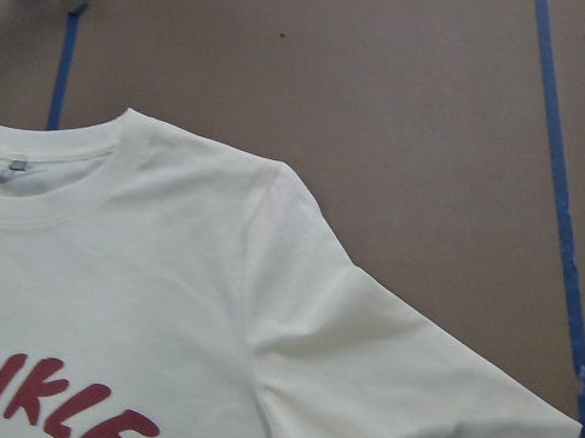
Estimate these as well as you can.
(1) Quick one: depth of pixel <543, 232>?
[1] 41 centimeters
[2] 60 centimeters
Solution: [1] 41 centimeters
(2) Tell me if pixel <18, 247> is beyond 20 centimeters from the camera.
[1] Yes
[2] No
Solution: [1] Yes
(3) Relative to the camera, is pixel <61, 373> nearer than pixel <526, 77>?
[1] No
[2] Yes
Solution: [2] Yes
